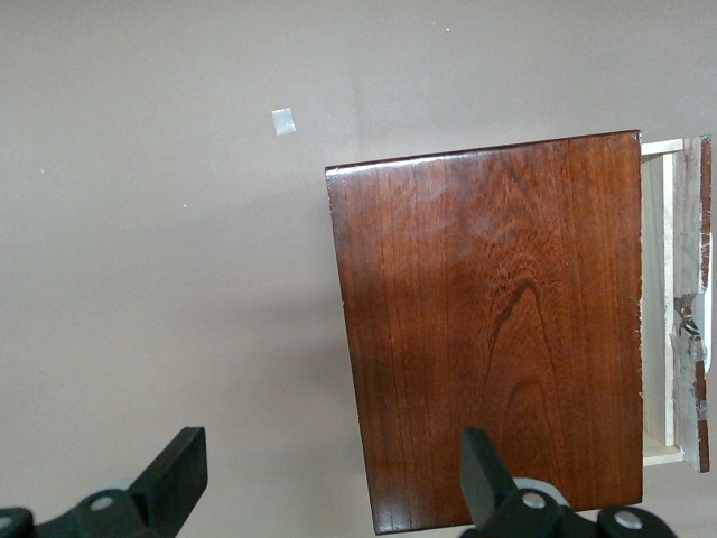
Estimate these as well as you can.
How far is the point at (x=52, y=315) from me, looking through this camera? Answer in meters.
0.577m
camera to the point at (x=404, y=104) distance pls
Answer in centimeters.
53.6cm
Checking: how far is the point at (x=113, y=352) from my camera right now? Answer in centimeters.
58.8cm
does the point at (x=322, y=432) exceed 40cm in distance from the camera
Yes
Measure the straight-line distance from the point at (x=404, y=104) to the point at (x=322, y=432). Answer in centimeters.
45.3cm
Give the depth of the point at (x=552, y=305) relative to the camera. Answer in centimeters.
37.0cm
